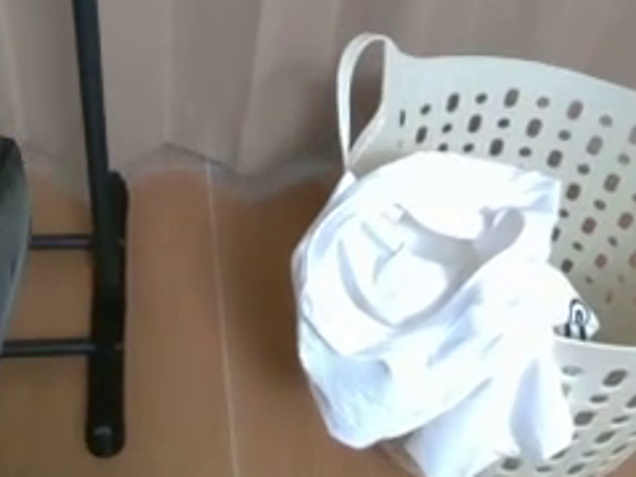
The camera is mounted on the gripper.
### Pixel (327,38) closer than pixel (385,157)? Format: JSON
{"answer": false}

### What's the camera depth reading for pixel (181,38), in m? Round it. Format: JSON
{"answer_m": 1.07}

### Which has more distance from the camera: pixel (250,144) or pixel (470,215)? Format: JSON
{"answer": "pixel (250,144)"}

### Determine whether pixel (147,253) is positioned at a distance of less than 2 metres from the camera. Format: JSON
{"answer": true}

### What's the depth to pixel (239,128), in m? Round it. Format: JSON
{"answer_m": 1.12}

### Could you work out the distance between pixel (385,157) and pixel (181,38), in m? Round it. Format: JSON
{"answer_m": 0.38}

